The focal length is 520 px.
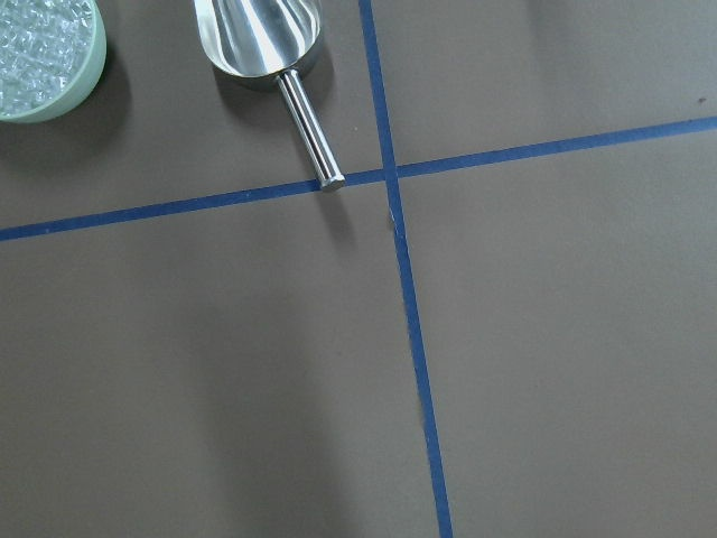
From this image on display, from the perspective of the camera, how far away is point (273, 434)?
1.352ft

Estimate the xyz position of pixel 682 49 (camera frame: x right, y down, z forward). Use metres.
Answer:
(0.262, -0.177, 0.419)

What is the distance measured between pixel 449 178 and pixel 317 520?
29.1 cm

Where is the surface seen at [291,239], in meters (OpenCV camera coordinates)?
(-0.055, -0.023, 0.420)

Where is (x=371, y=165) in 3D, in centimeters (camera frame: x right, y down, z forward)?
(0.9, -8.3, 42.2)

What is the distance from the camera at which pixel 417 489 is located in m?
0.406

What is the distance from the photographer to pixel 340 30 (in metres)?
0.428

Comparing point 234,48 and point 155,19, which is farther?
point 155,19

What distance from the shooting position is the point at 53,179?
0.429m

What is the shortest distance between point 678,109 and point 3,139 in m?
0.555

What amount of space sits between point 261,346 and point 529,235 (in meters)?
0.232

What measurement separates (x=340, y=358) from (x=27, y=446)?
0.864ft

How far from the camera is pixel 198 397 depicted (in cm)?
41.6

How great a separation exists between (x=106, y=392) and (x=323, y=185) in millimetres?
245

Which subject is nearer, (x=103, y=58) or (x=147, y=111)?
(x=103, y=58)

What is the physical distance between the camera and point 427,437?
408mm

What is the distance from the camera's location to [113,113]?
43.0cm

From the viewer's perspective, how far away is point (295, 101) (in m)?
0.379

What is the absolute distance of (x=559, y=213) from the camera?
415 millimetres

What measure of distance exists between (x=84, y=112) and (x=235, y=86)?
128 millimetres

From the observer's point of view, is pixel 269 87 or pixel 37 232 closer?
pixel 269 87
